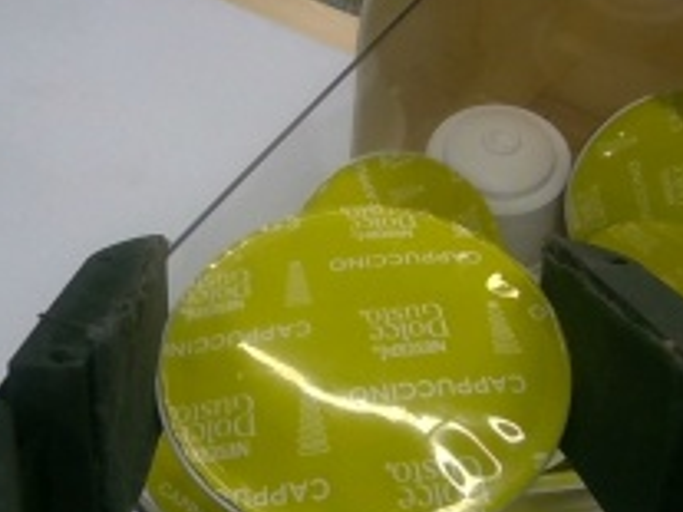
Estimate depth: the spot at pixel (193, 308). 9.5 cm.
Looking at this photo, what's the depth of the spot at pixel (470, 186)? 17.2 cm.
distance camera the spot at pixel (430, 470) 8.4 cm.
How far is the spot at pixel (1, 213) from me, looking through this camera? 34.0 cm.
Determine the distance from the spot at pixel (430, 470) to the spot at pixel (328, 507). 1.2 cm.
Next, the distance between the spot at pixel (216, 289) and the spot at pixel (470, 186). 9.2 cm.
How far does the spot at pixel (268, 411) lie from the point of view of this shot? 8.7 cm.
